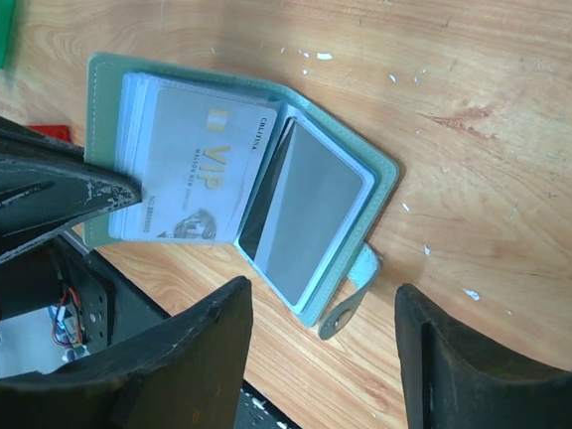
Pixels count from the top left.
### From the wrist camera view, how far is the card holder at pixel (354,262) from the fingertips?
Approximately 61 millimetres

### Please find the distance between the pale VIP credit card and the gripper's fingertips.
Approximately 97 millimetres

